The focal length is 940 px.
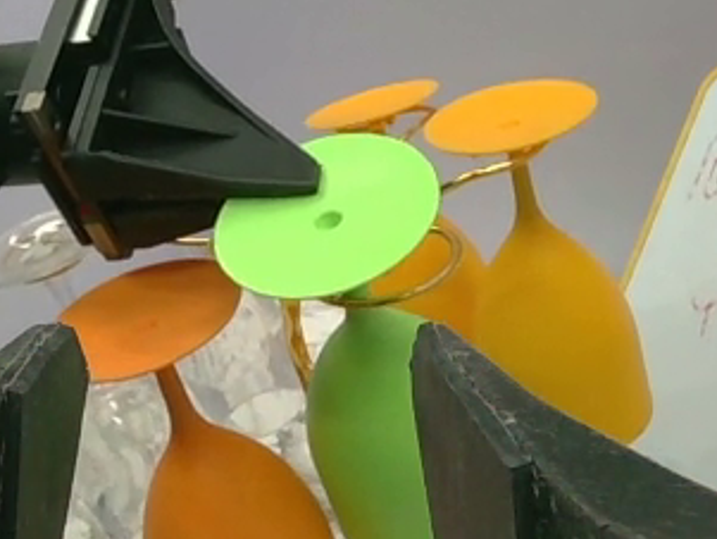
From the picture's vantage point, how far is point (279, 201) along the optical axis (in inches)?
12.32

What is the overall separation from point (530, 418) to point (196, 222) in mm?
245

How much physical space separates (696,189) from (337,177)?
42.4 centimetres

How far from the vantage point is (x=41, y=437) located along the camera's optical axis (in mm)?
120

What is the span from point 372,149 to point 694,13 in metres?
0.48

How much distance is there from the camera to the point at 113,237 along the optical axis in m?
0.34

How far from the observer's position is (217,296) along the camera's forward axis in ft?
1.09

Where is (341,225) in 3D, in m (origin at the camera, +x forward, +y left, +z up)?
(0.296, 0.006, 0.014)

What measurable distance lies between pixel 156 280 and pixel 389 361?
96 millimetres

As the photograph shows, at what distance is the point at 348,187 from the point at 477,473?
21.6 centimetres

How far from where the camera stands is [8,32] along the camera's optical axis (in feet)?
3.16

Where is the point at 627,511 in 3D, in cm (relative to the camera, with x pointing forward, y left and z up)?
(7.7, -2.1, -1.9)

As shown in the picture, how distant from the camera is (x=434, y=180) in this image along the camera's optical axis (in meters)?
0.30

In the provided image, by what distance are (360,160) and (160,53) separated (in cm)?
9.1

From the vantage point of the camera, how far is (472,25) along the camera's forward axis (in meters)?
0.81

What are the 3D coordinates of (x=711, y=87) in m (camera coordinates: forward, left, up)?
(0.667, -0.245, 0.128)

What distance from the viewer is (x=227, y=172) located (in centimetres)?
31.6

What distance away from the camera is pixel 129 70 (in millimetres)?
340
